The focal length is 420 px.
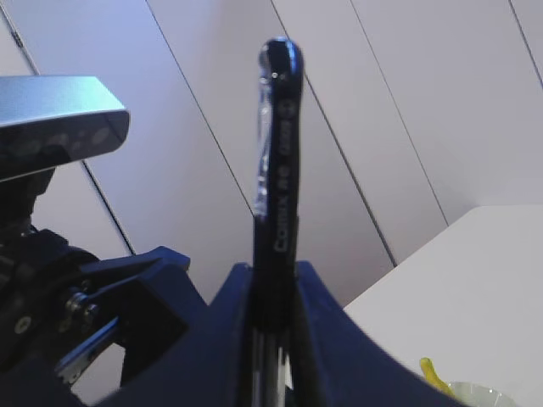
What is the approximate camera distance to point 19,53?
3.995 feet

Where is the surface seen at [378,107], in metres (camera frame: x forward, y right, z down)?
(1.361, 0.346, -0.261)

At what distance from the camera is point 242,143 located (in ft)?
4.868

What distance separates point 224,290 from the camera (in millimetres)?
98

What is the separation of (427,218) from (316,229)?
39.4 centimetres

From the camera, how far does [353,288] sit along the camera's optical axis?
63.65 inches

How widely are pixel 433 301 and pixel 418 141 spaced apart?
601 millimetres

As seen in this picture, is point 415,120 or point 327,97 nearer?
point 415,120

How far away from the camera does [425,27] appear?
1093mm

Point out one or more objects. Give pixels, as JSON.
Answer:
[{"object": "clear-barrelled pen", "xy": [278, 128]}]

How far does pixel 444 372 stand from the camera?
643 mm

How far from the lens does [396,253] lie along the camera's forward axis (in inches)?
65.53

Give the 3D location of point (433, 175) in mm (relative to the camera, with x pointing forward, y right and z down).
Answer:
(1309, 502, -35)

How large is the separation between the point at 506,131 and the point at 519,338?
58.1 centimetres

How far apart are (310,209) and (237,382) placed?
1.502 meters

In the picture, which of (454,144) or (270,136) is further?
(454,144)

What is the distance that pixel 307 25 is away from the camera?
144.9cm

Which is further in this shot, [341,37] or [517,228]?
[341,37]
